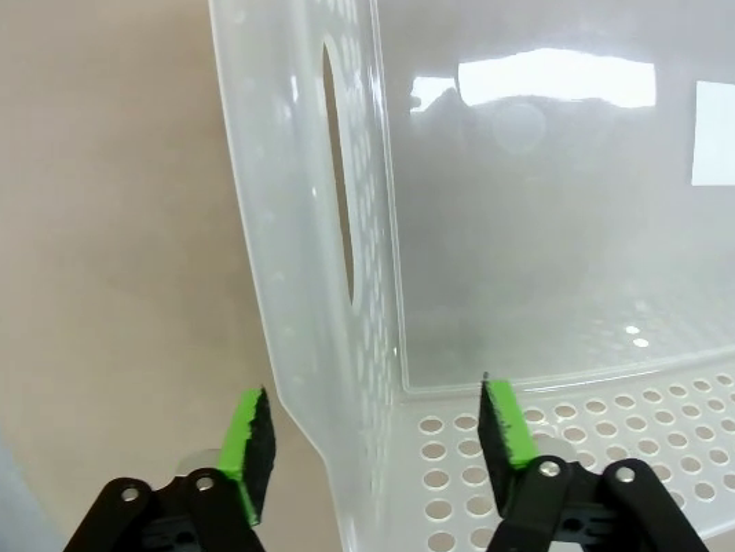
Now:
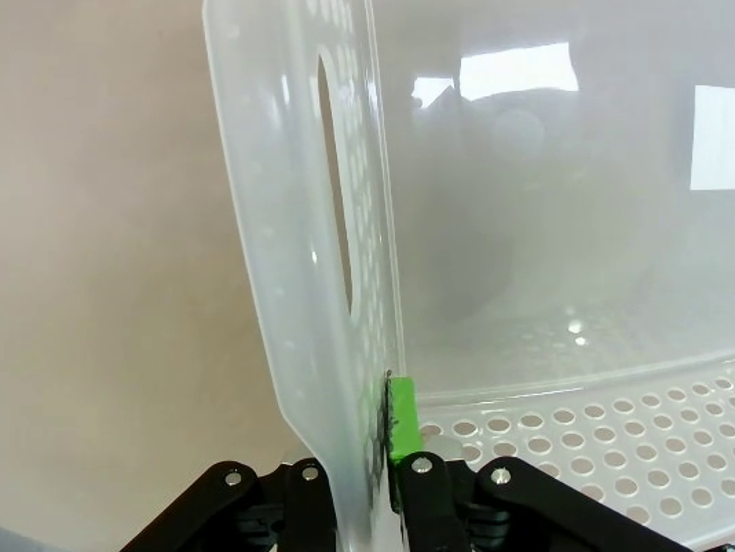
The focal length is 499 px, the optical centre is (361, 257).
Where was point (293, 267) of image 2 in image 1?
moved
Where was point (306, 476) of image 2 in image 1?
on the gripper
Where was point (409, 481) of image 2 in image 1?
on the gripper
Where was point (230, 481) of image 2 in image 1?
on the gripper
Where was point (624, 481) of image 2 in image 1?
out of view
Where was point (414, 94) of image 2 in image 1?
moved
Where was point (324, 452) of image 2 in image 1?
on the gripper
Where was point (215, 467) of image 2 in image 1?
on the gripper
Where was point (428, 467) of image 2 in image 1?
on the gripper
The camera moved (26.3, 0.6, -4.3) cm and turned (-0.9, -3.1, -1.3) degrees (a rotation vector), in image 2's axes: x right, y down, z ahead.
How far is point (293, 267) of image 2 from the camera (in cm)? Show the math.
Match in image 1: it moved, so can't triangulate
Estimated depth: about 7.8 cm
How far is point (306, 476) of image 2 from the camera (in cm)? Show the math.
Match in image 1: it moves with the camera, so can't triangulate
Estimated depth: about 9.8 cm
